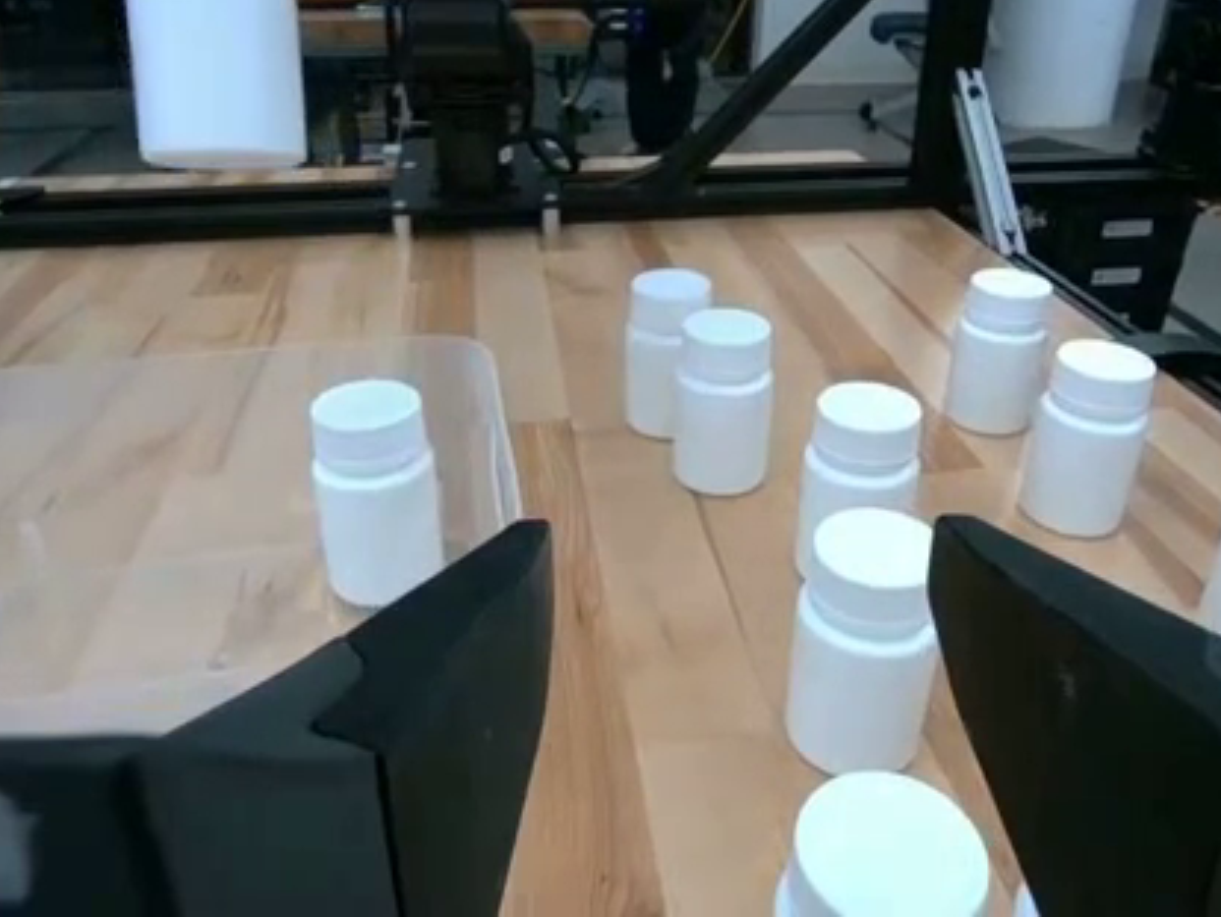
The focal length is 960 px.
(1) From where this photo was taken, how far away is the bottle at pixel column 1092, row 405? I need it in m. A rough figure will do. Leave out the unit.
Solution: 0.35
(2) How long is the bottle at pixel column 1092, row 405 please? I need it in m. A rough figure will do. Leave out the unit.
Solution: 0.08
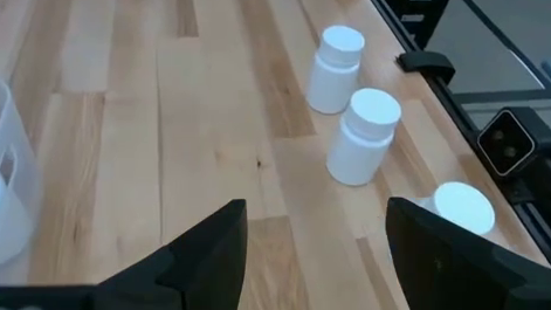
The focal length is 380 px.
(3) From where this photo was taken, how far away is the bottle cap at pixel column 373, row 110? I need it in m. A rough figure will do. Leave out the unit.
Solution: 0.26
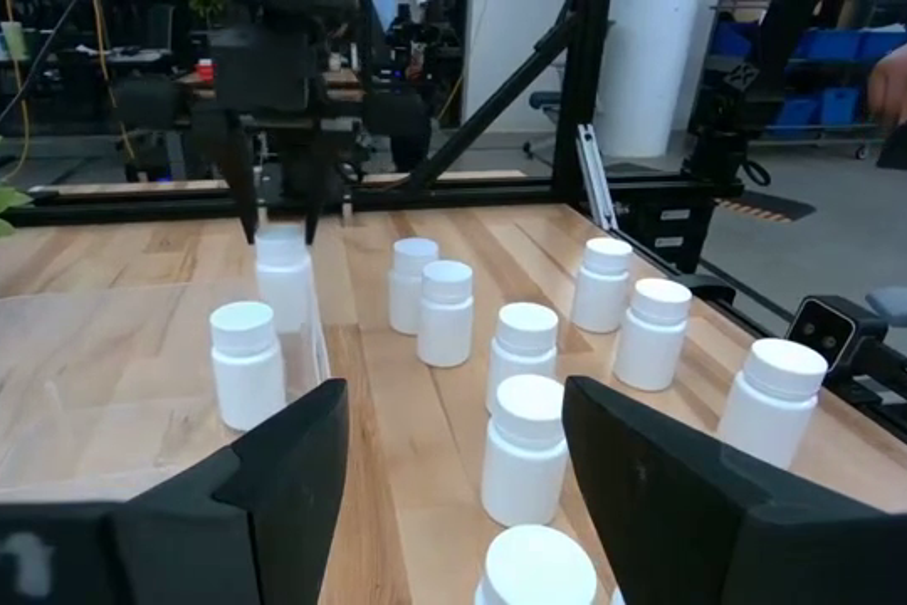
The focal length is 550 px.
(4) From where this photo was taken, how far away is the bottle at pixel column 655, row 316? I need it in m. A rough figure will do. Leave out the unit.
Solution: 0.35
